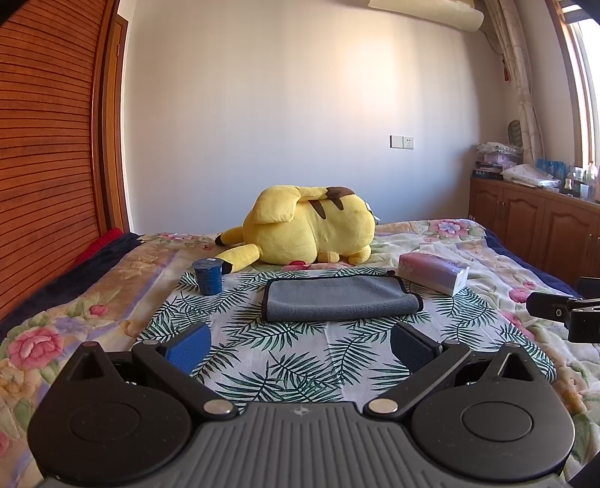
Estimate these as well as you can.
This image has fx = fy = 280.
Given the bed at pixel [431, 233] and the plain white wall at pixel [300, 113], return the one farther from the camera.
the plain white wall
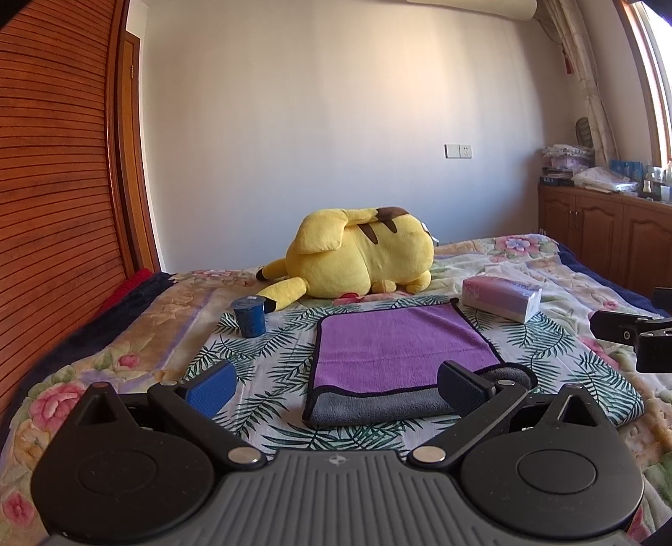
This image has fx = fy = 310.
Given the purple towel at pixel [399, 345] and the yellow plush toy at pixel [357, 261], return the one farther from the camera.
the yellow plush toy
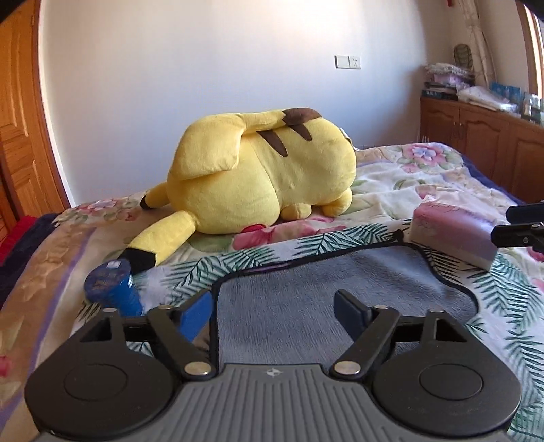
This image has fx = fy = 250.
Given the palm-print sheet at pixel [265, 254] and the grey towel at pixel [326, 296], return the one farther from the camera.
the palm-print sheet
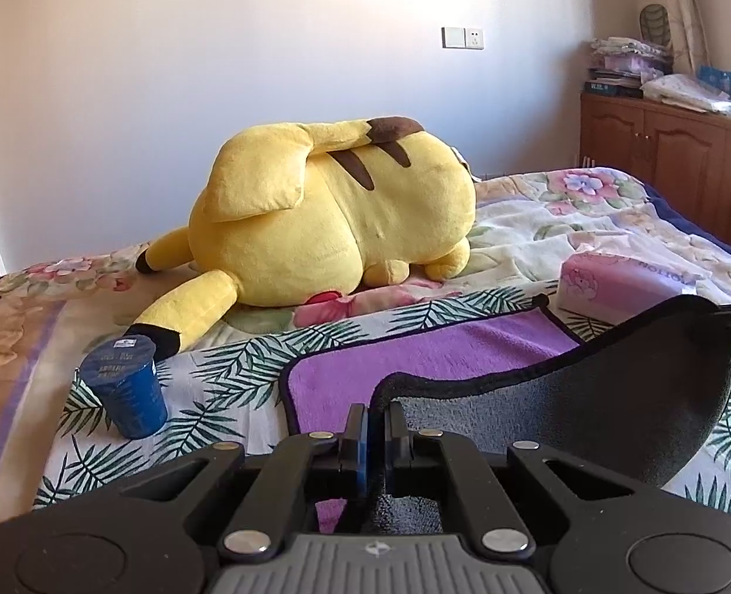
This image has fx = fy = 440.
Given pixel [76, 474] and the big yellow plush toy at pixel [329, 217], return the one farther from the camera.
the big yellow plush toy at pixel [329, 217]
